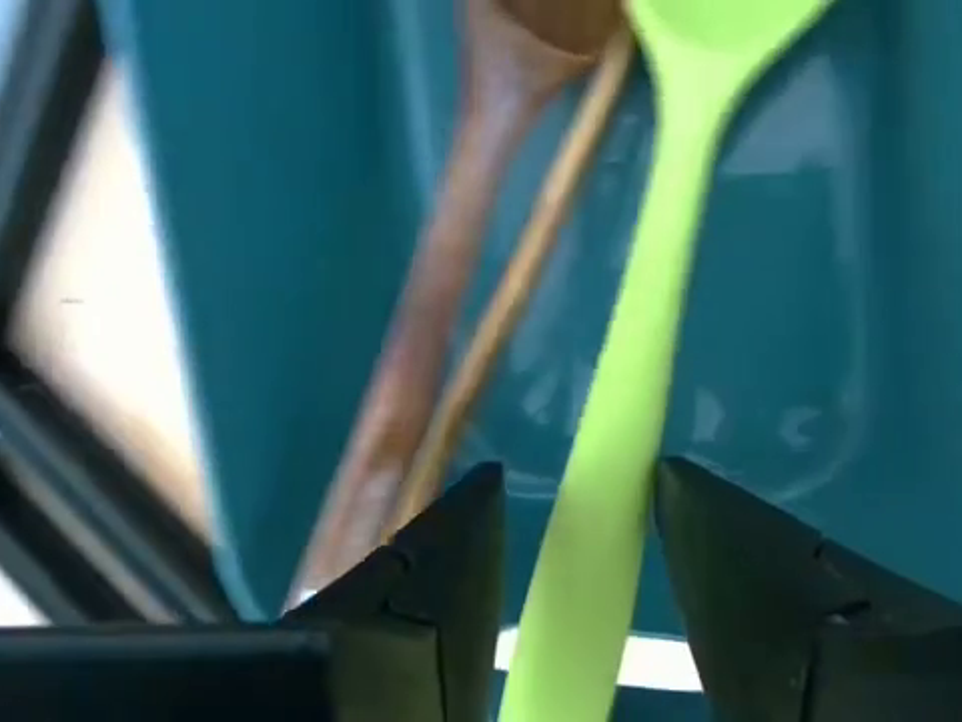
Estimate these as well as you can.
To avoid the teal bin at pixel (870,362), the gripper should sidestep left.
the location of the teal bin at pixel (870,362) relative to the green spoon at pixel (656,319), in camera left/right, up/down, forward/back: 5.9 cm to the right, 0.7 cm down and 4.1 cm forward
